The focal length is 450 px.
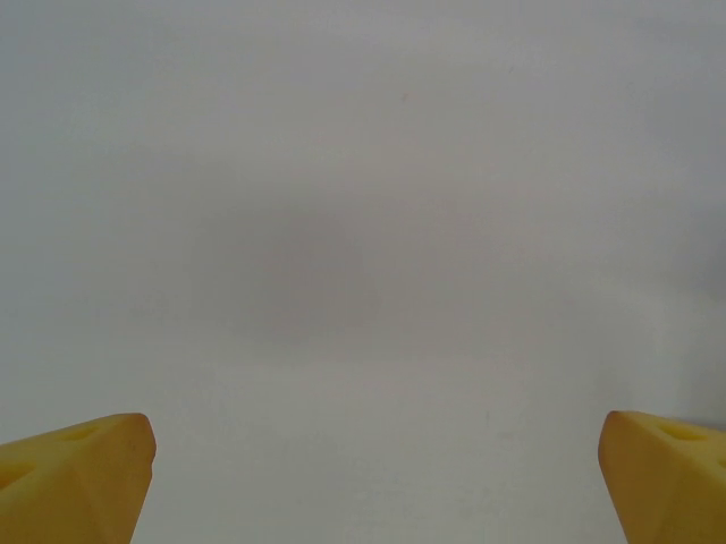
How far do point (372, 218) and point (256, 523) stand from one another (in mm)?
168

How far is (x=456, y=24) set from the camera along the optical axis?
1.054 ft

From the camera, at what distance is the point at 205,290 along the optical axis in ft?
0.778

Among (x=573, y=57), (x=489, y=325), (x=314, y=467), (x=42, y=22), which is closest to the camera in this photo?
(x=314, y=467)

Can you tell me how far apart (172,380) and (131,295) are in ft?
0.167

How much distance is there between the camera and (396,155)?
27.8 cm

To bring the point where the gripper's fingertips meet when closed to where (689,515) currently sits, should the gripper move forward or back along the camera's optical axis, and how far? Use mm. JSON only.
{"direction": "back", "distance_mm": 24}

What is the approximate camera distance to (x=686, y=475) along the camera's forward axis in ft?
0.226

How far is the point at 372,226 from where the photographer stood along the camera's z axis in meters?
0.261

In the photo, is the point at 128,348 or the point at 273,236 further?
the point at 273,236

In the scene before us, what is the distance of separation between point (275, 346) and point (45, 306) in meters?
0.118

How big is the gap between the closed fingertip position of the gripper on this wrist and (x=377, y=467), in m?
0.139

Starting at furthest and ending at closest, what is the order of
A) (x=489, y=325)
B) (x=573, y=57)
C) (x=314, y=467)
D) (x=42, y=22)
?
(x=573, y=57)
(x=42, y=22)
(x=489, y=325)
(x=314, y=467)

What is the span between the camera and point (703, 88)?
12.92 inches

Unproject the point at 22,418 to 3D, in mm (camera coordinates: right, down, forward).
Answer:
(-159, 69, 207)

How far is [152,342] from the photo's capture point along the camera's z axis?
22.5 centimetres

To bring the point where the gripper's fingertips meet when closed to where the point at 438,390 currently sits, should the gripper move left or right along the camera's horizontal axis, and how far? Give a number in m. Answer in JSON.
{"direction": "right", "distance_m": 0.040}

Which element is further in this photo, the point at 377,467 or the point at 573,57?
the point at 573,57

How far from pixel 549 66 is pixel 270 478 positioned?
32.4 centimetres

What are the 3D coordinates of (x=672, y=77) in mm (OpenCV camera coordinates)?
(233, -145, 328)

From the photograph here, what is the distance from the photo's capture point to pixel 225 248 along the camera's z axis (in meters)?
0.246

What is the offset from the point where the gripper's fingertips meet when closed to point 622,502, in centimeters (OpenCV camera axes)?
(4.9, 1.0, -0.7)

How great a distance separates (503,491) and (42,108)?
0.334 m

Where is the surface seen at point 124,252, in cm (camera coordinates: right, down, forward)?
(-12.7, -1.1, 23.9)

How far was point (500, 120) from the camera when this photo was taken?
297mm

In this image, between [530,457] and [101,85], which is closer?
[530,457]

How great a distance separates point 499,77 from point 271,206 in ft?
0.609
